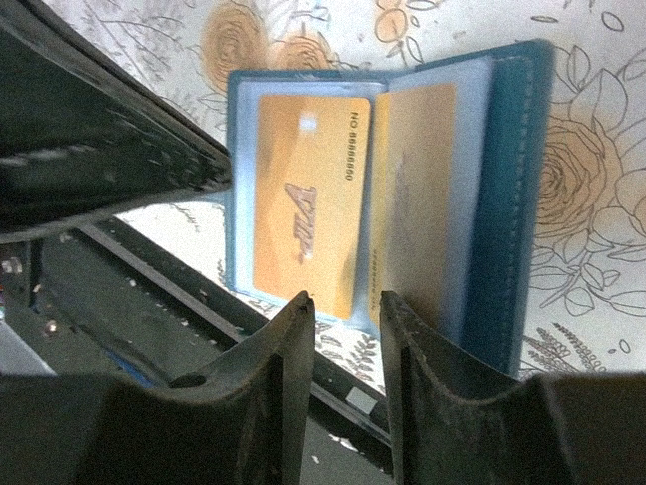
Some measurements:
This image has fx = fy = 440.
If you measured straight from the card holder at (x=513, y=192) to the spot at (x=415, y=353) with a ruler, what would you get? 5.1 centimeters.
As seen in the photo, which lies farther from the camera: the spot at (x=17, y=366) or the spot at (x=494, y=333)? The spot at (x=17, y=366).
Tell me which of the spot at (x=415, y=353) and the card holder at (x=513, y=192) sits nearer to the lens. The spot at (x=415, y=353).
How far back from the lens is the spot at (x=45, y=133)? 13.3 centimeters.
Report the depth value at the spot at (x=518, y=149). 10.8 centimeters.
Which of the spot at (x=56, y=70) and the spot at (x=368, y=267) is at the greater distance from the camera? The spot at (x=368, y=267).
